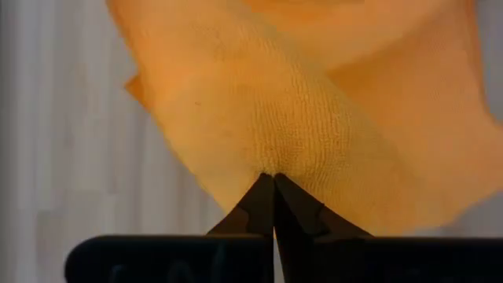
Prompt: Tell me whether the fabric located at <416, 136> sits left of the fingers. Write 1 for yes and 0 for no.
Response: 0

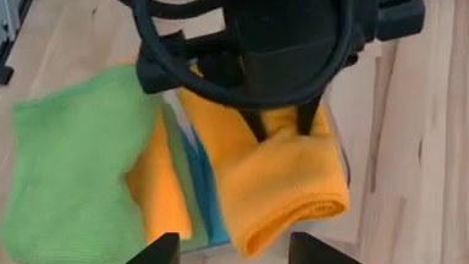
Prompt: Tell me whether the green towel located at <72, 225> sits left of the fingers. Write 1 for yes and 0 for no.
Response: 1

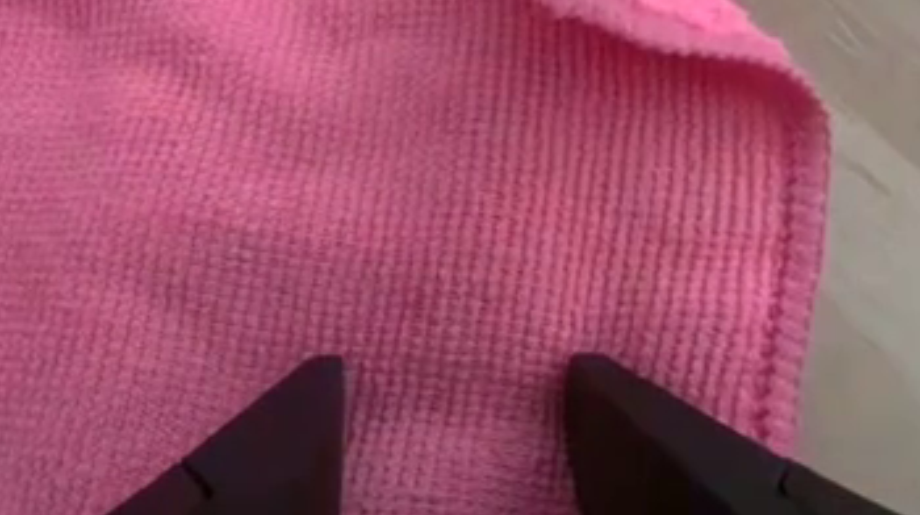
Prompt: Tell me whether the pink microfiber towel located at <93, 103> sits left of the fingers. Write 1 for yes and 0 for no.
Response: 1

